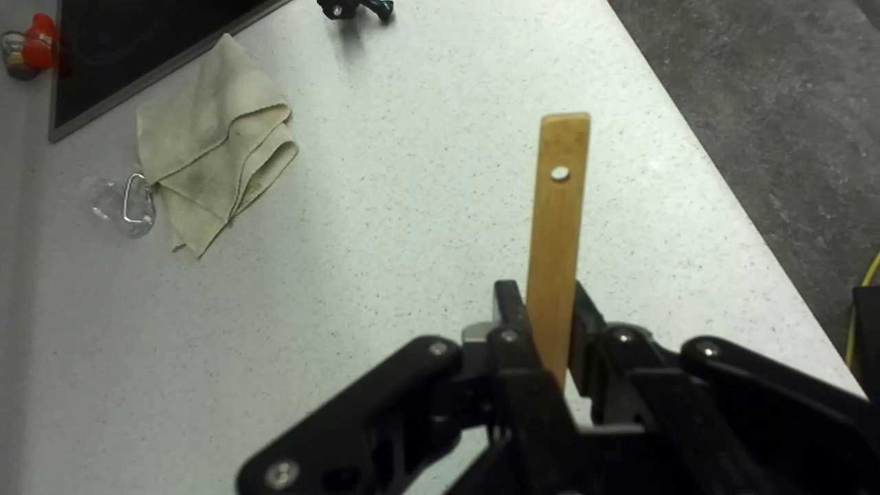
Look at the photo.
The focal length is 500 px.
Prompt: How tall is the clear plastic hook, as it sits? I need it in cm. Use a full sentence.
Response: As it sits, the clear plastic hook is 1.8 centimetres tall.

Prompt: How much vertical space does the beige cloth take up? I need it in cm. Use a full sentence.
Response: As it sits, the beige cloth is 2.6 centimetres tall.

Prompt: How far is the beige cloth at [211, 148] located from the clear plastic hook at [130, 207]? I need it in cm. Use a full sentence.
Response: Measured in 3D, the distance from the beige cloth at [211, 148] to the clear plastic hook at [130, 207] is 10.4 centimetres.

